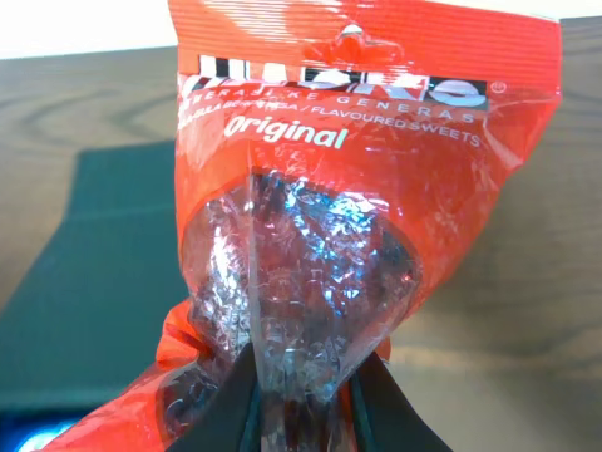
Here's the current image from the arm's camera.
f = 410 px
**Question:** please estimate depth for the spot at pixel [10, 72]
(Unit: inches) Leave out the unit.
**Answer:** 19.0

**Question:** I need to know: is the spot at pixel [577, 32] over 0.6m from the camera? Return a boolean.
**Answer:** False

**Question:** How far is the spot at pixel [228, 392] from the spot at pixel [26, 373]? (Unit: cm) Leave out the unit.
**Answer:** 26.1

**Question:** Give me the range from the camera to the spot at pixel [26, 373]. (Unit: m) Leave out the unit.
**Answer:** 0.263

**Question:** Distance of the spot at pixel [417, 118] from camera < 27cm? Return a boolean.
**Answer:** True

